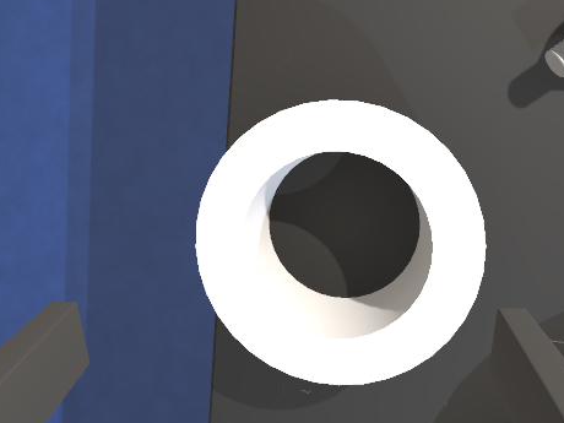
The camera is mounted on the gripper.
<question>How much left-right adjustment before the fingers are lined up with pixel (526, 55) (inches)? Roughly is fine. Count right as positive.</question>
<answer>4</answer>
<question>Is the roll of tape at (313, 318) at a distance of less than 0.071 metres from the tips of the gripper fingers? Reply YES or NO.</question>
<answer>NO</answer>
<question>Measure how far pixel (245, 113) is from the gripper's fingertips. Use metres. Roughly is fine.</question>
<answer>0.15</answer>
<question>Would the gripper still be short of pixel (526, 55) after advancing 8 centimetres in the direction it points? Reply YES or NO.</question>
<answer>YES</answer>
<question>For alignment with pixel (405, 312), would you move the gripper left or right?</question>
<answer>right</answer>
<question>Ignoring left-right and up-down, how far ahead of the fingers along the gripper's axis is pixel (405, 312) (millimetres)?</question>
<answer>74</answer>
